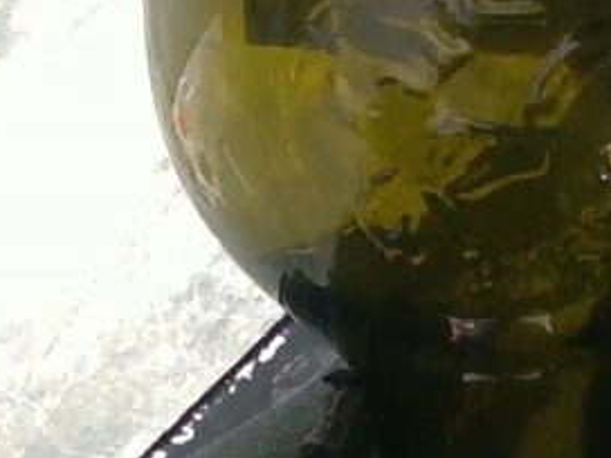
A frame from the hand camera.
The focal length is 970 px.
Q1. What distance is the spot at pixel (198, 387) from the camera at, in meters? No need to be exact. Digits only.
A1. 0.27

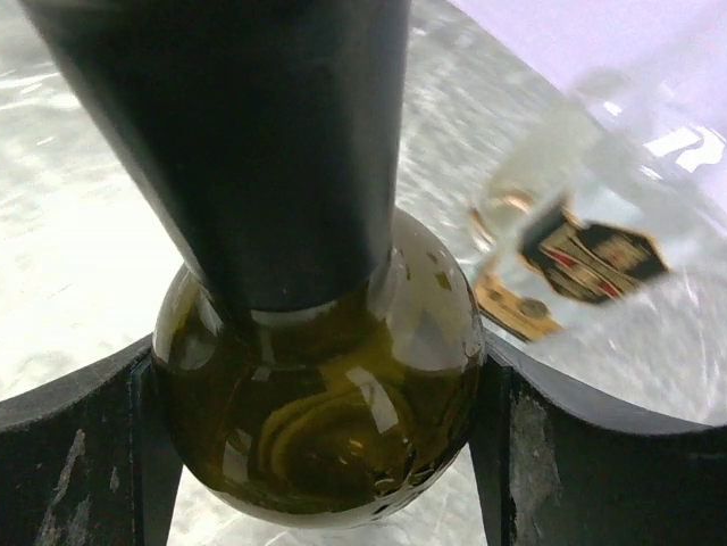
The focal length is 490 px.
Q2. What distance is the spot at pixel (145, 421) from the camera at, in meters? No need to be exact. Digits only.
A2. 0.10

